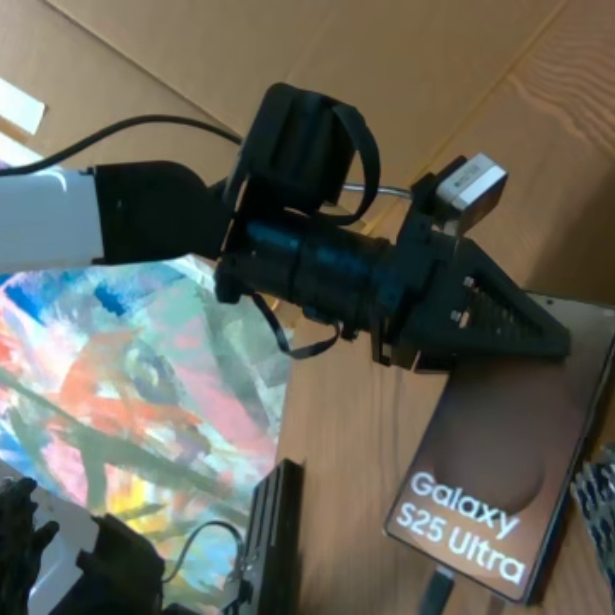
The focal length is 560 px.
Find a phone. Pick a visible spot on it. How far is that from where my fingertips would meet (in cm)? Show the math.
Where the fingertips would meet: pixel (287, 508), depth ≈ 9.5 cm
Phone: pixel (482, 497), depth ≈ 28.6 cm
Forward = object depth − fingertip depth = 28.6 − 9.5 = 19.1 cm
Right of the fingertips ≈ 10.1 cm
Down from the fingertips ≈ 6.5 cm
Distance = √(forward² + right² + down²) = √(19.1² + 10.1² + 6.5²) = 22.6 cm
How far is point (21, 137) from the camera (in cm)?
80.9
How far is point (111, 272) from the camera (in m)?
0.92
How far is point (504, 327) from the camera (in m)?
0.30
